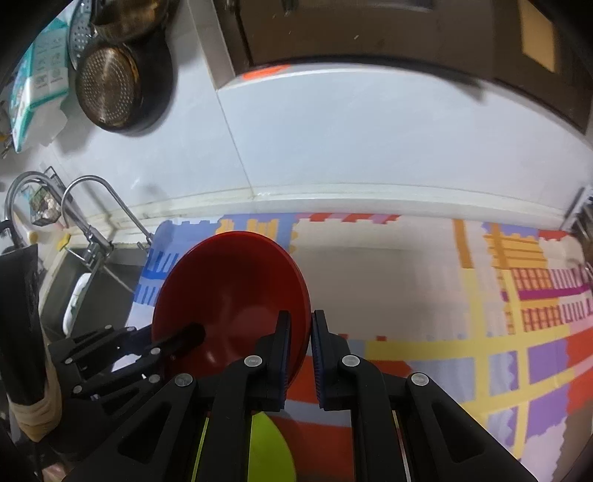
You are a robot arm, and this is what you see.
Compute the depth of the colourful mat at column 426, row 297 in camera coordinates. 269 millimetres
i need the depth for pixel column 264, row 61 234 millimetres
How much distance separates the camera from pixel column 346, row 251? 329 millimetres
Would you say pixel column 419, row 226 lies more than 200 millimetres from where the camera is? yep
